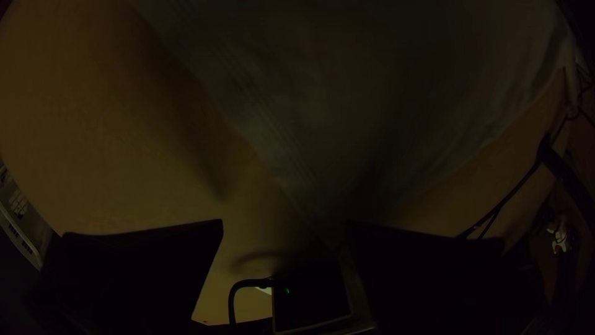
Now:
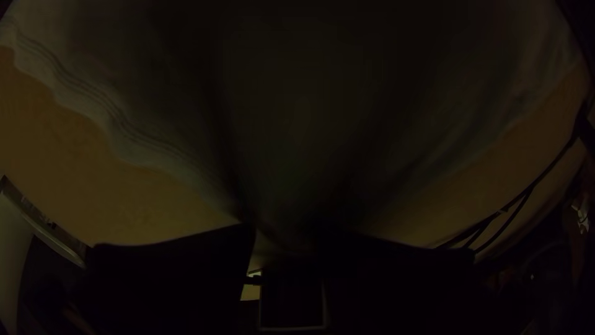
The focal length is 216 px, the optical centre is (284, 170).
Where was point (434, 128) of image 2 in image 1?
[437, 141]
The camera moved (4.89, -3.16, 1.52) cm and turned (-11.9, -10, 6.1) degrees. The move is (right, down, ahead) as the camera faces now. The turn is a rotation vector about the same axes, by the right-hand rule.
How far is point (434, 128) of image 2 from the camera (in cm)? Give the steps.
Match in image 1: (437, 141)
Lens distortion: too large to triangulate
Estimated depth ~ 6.6 cm
